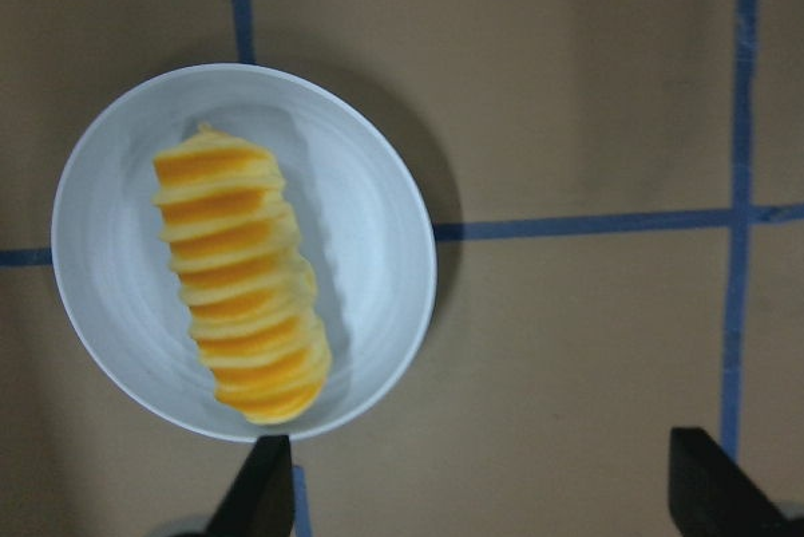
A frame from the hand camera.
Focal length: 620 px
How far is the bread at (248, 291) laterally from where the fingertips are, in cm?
left: 10.0
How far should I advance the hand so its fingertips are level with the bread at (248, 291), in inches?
5.5
